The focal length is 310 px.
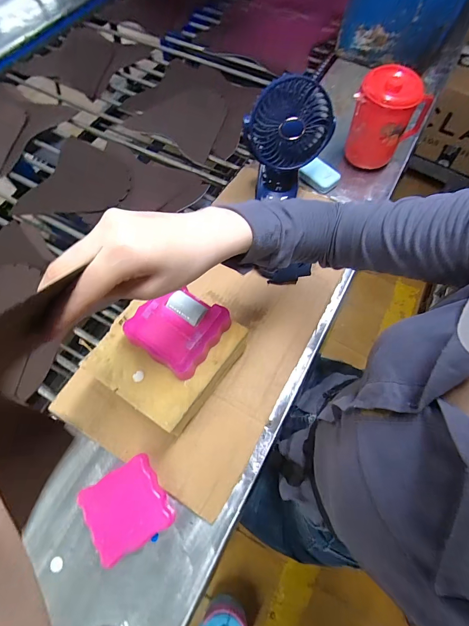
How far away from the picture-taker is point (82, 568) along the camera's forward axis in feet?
1.356

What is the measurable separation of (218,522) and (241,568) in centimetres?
75.0

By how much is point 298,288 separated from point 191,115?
58.7cm

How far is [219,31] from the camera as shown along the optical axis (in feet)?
3.277

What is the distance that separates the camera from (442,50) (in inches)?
32.36

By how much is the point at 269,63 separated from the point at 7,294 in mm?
1195

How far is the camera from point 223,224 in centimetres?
25.7

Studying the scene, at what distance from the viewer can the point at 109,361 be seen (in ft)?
1.363

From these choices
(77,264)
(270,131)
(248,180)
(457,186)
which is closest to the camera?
(77,264)

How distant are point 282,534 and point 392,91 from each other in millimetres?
809

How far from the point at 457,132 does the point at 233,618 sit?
1922 mm

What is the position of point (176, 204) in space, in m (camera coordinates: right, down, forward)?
(-0.133, -0.249, 0.713)

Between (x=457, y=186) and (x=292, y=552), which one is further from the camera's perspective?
(x=457, y=186)

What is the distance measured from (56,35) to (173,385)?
1.162 metres

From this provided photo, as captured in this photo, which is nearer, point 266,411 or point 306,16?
point 266,411

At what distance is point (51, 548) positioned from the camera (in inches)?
16.63

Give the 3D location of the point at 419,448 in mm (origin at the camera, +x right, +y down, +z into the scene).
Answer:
(134, 98, 224)

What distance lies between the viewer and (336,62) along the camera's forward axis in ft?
2.794

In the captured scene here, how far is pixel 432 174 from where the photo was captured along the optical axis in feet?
4.725

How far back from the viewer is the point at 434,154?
1.408 m

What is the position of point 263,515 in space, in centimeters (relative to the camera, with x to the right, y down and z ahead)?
(5.1, 35.7, 54.2)

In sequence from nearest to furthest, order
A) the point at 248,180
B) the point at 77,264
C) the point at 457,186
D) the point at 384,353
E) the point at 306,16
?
1. the point at 77,264
2. the point at 384,353
3. the point at 248,180
4. the point at 306,16
5. the point at 457,186

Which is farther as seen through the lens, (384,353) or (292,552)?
(292,552)
